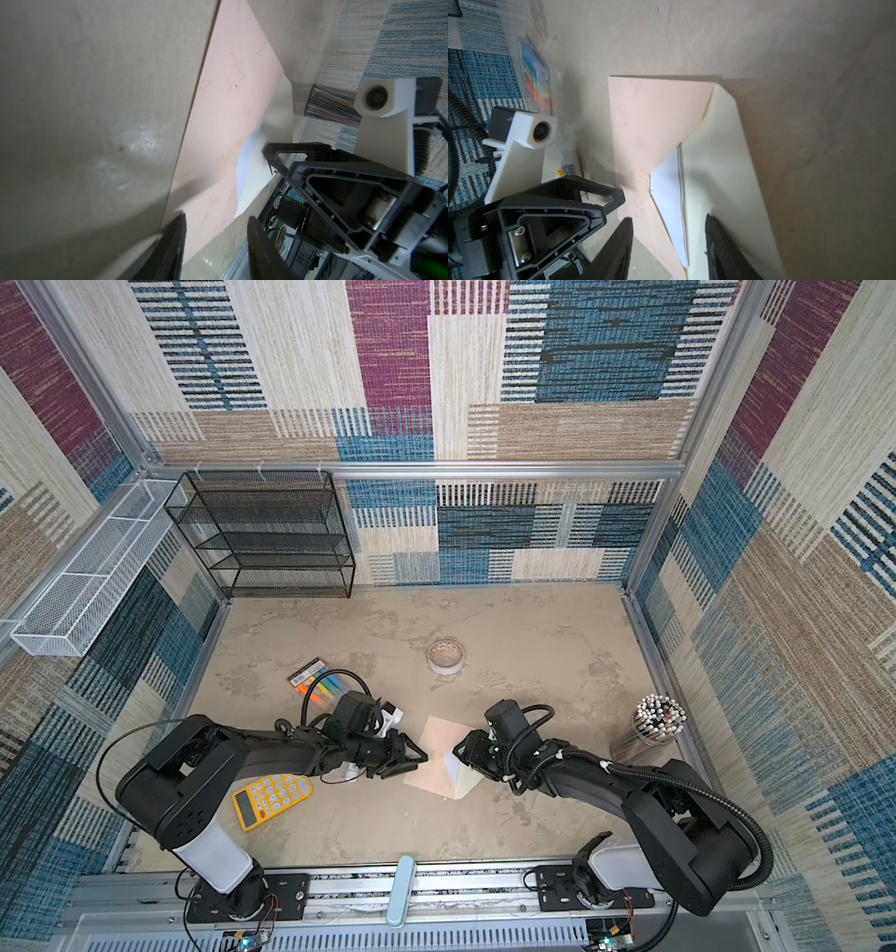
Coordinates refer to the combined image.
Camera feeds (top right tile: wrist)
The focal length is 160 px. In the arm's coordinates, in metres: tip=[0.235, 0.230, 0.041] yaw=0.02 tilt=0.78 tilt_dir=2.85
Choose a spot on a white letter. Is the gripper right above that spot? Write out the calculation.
White letter: pixel (667, 189)
Going straight down, the gripper lands at: (692, 206)
Gap right in the picture ~ -0.023 m
Gap up in the picture ~ 0.004 m
Picture right, in the arm's axes = (cos(yaw), sin(yaw)) = (cos(0.02), sin(0.02)) = (1.000, 0.020)
Picture up, in the arm's axes = (-sin(yaw), cos(yaw)) = (-0.020, 1.000)
Move = gap right * picture right + gap up * picture up = -0.023 * (1.000, 0.020) + 0.004 * (-0.020, 1.000) = (-0.023, 0.004) m
Target = tip + move = (0.235, 0.230) + (-0.023, 0.004) = (0.212, 0.234) m
Length of the move = sqrt((-0.023)**2 + 0.004**2) = 0.023 m
Lined up (within 0.02 m)? 0.023 >= 0.02, so no
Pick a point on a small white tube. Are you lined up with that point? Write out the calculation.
Small white tube: pixel (570, 157)
Going straight down, the gripper lands at: (692, 206)
Gap right in the picture ~ -0.211 m
Gap up in the picture ~ -0.016 m, after correcting for the viewing angle (in raw pixels, the point is above the landing spot)
Picture right, in the arm's axes = (cos(yaw), sin(yaw)) = (cos(0.02), sin(0.02)) = (1.000, 0.020)
Picture up, in the arm's axes = (-sin(yaw), cos(yaw)) = (-0.020, 1.000)
Move = gap right * picture right + gap up * picture up = -0.211 * (1.000, 0.020) + (-0.016) * (-0.020, 1.000) = (-0.211, -0.020) m
Target = tip + move = (0.235, 0.230) + (-0.211, -0.020) = (0.024, 0.210) m
Length of the move = sqrt((-0.211)**2 + (-0.020)**2) = 0.212 m
Lined up (within 0.02 m)? 0.212 >= 0.02, so no
